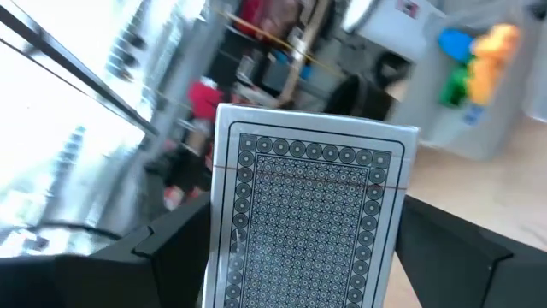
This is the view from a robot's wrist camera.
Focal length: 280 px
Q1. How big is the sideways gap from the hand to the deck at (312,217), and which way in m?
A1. 0.003 m right.

